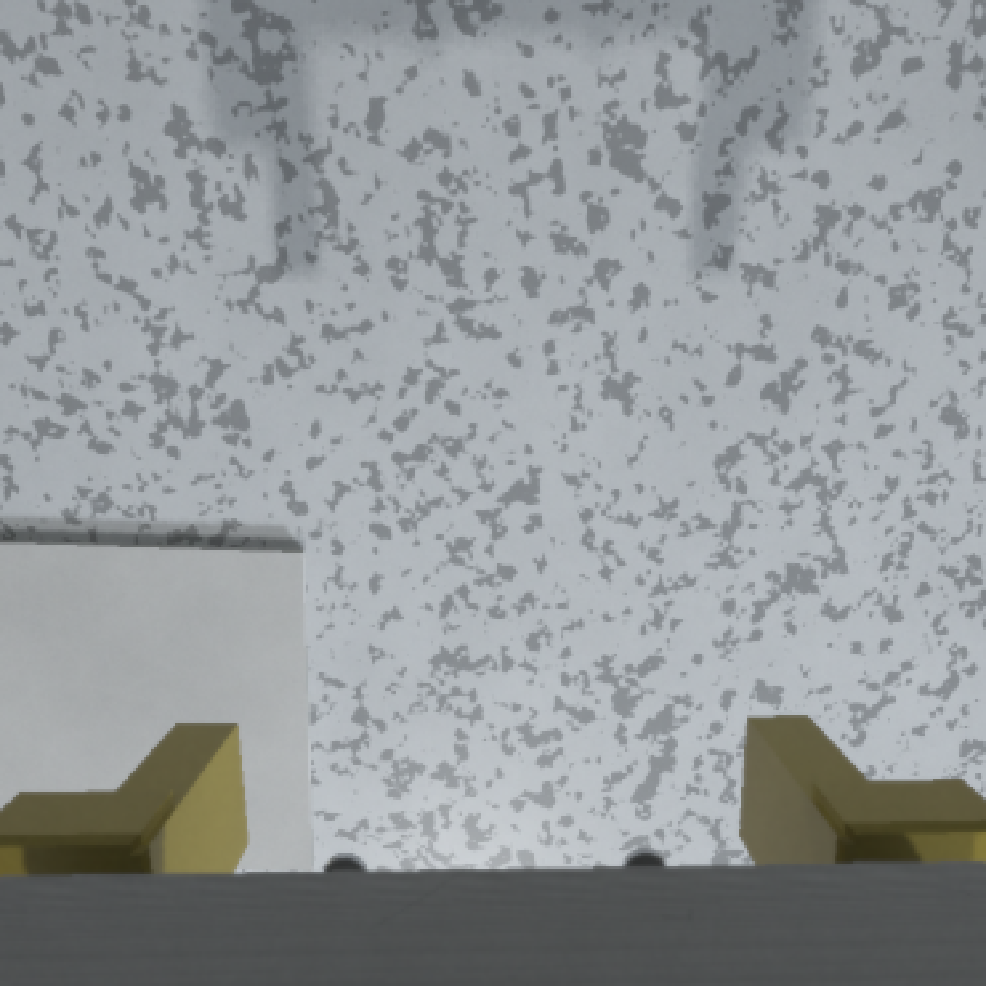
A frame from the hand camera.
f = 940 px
Wrist image vertical direction from the gripper's centerline for point 761,41:
up
the tile offset from the gripper tips along pointing direction (centimetres):
10
the tile offset from gripper (L/R) (centimetres; count right as positive):
-10
fingertip distance (point 200,708) (centimetres):
13
required lateral move for point 761,41:
right
